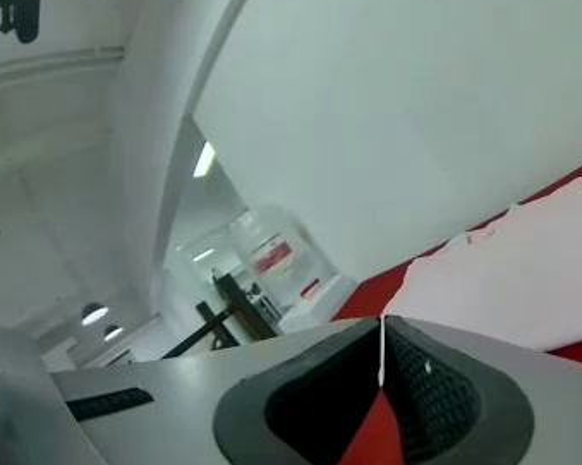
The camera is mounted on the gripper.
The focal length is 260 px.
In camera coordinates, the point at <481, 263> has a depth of 48.4 centimeters.
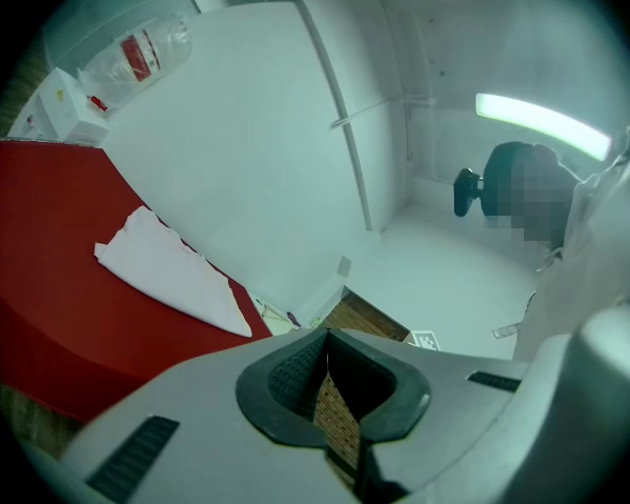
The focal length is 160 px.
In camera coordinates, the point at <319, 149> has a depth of 104.0 centimeters.
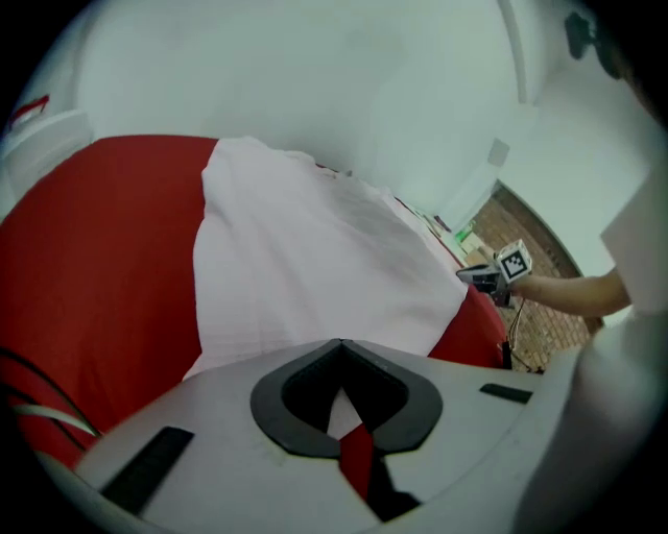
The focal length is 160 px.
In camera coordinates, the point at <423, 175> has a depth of 77.1 centimeters.
